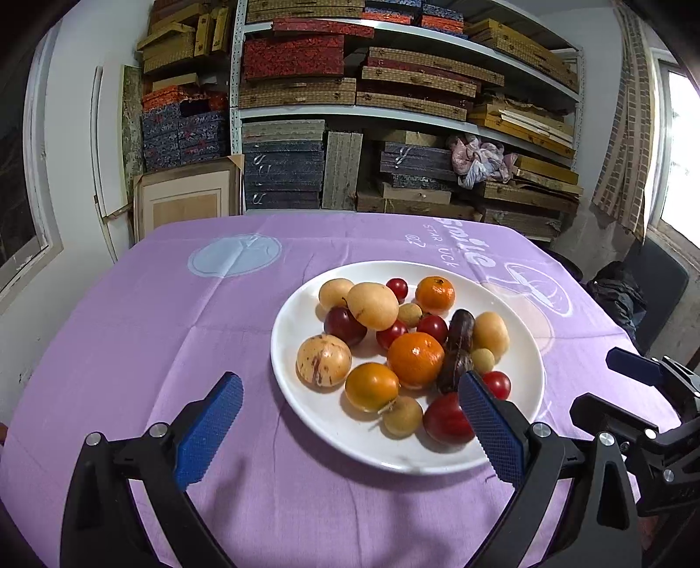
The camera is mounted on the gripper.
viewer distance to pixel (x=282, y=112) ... 98.1 cm
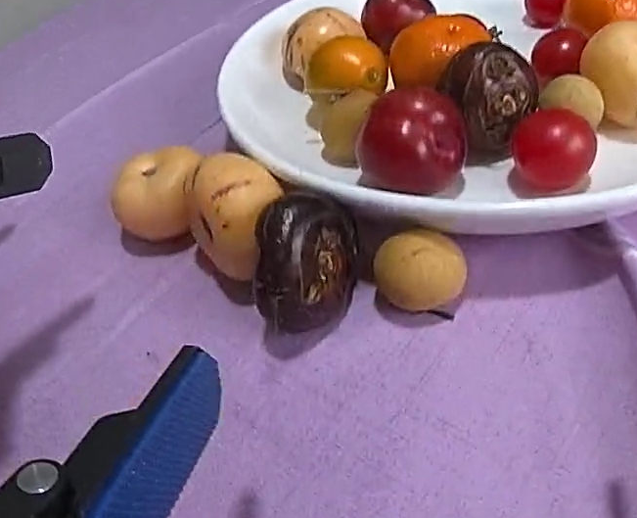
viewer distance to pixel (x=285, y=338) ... 20.4 cm
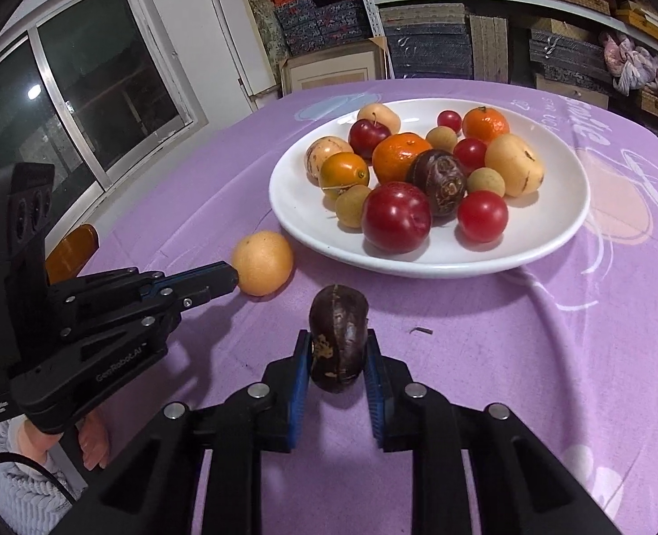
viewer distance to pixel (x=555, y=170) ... 15.6 cm
